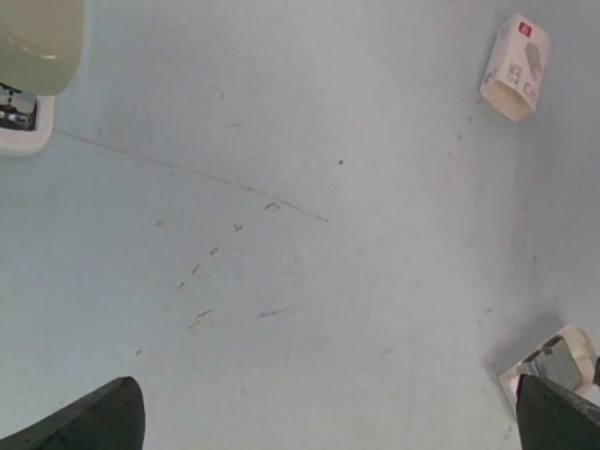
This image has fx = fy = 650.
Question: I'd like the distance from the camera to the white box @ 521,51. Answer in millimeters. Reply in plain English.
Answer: The range from the camera to the white box @ 521,51 is 362 millimeters.

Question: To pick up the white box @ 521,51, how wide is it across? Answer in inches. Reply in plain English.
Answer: Width-wise, the white box @ 521,51 comes in at 1.3 inches.

